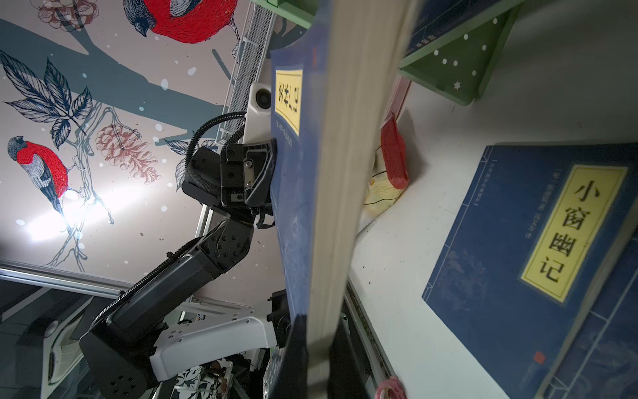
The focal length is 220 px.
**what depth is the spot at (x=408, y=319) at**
Somewhere near 30.2 cm.

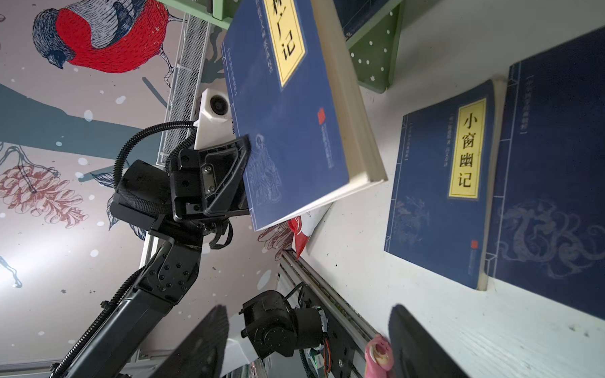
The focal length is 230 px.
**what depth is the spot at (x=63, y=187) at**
Somewhere near 54.7 cm.

